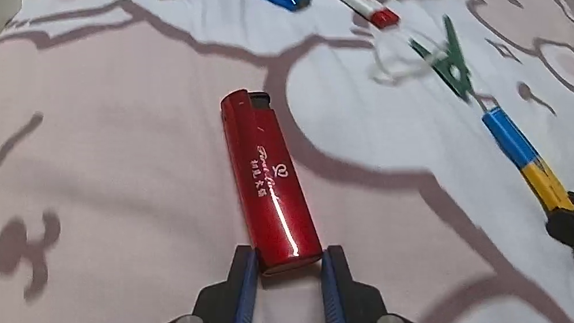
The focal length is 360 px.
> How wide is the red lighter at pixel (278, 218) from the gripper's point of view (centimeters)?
Just about 2.1 centimeters.
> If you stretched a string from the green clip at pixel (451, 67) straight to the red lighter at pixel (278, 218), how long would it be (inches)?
Estimated: 5.9 inches.
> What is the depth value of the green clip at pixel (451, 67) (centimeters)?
Looks like 19.2 centimeters.
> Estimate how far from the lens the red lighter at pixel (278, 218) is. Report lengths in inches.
It's 4.6 inches away.
